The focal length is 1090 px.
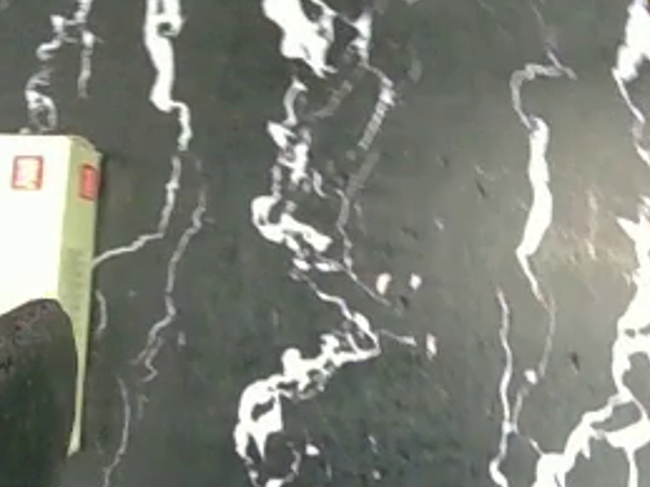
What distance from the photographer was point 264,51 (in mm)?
411

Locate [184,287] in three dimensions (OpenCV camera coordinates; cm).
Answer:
(-5.1, 1.6, 40.8)

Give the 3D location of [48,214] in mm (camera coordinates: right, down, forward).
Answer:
(-94, -10, 383)

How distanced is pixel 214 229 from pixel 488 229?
10.1cm

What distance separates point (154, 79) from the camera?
41.7cm

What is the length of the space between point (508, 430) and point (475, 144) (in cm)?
10.4

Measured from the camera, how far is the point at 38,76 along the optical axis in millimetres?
425

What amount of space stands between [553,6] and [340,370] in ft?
0.508

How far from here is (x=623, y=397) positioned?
0.378 m

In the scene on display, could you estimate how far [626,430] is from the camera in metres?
0.377

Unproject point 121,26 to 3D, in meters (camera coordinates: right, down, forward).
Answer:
(-0.077, -0.084, 0.421)

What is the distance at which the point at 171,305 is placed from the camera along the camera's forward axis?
0.408 m

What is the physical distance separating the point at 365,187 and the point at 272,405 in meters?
0.086

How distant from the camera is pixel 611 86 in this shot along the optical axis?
1.273 feet

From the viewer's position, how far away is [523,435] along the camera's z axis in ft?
1.256

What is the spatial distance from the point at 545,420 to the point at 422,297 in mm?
62

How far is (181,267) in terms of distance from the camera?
0.409 metres
